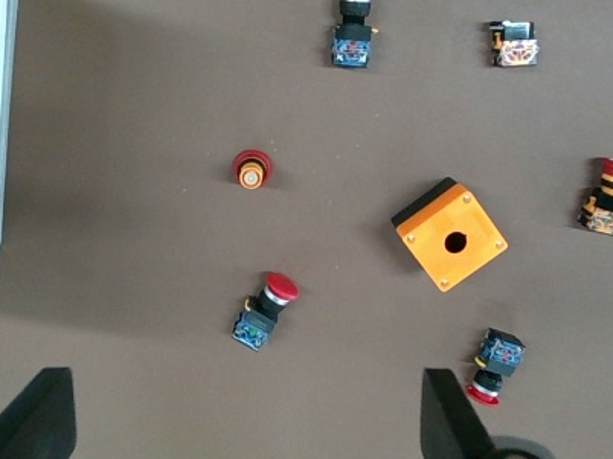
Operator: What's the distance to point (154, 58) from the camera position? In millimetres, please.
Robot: 564
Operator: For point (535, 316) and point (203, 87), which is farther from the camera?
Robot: point (535, 316)
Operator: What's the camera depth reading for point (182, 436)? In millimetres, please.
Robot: 692
